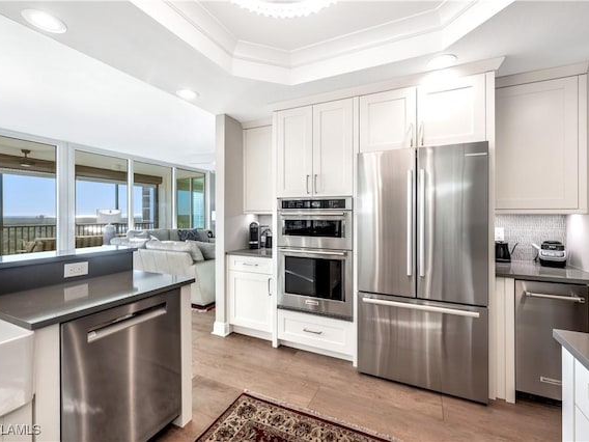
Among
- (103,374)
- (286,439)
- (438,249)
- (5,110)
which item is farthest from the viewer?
(5,110)

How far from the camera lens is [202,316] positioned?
366 cm

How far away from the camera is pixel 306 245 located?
8.57 ft

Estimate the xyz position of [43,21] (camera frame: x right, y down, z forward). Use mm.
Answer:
(-1430, -1137, 1580)

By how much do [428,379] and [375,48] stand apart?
2.52 meters

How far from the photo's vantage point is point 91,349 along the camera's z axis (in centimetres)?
125

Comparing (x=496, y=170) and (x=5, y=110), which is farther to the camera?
(x=5, y=110)

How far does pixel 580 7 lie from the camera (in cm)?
143

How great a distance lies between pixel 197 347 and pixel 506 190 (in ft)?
10.4

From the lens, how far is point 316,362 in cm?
250

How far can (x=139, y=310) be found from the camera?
1448 mm

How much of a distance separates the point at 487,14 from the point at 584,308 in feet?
6.33

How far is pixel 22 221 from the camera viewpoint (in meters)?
4.80

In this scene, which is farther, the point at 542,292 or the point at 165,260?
the point at 165,260

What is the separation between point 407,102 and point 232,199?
6.67 feet

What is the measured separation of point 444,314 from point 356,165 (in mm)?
1377

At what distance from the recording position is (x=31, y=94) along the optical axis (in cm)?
323

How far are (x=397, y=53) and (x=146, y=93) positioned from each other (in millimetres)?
2768

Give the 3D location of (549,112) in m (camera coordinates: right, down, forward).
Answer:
(1.95, -0.83, 2.03)

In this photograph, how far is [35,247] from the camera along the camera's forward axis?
501cm

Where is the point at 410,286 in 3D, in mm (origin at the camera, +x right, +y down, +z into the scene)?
(903, 513, 2088)

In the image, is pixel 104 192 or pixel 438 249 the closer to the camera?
pixel 438 249

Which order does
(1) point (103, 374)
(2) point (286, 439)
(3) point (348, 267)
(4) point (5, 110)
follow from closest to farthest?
(1) point (103, 374), (2) point (286, 439), (3) point (348, 267), (4) point (5, 110)
